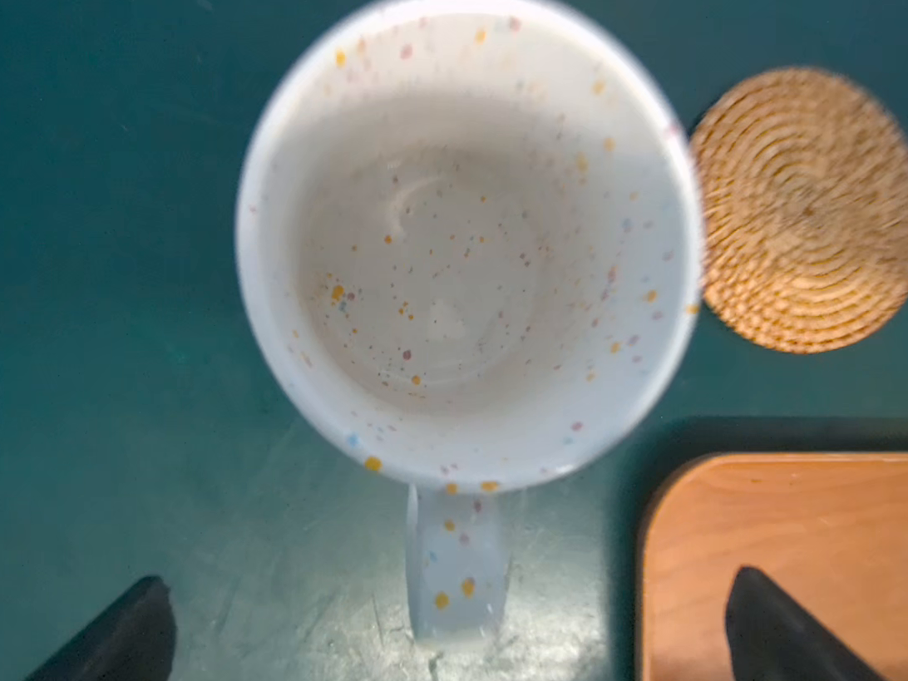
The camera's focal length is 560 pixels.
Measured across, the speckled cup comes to 8.0 centimeters.
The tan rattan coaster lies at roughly 21.8 centimeters from the camera.
